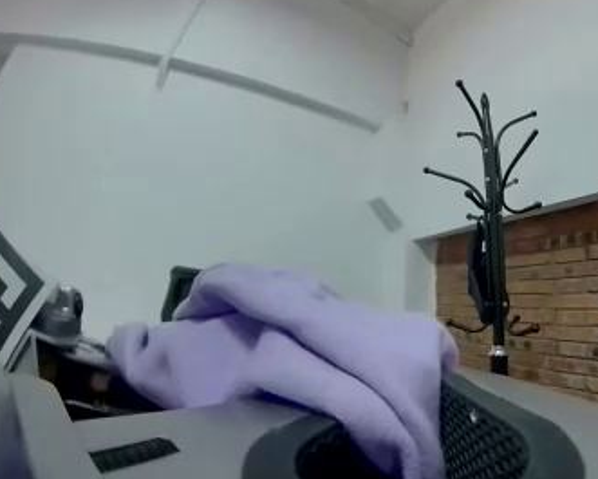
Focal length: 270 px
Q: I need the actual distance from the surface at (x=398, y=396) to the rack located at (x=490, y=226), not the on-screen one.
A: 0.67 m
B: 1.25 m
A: A
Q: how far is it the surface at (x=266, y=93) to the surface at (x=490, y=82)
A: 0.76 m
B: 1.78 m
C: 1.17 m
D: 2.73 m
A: C
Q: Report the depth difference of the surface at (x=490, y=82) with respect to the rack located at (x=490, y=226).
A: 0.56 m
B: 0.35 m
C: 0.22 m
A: B
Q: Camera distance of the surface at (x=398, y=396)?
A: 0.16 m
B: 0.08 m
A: B
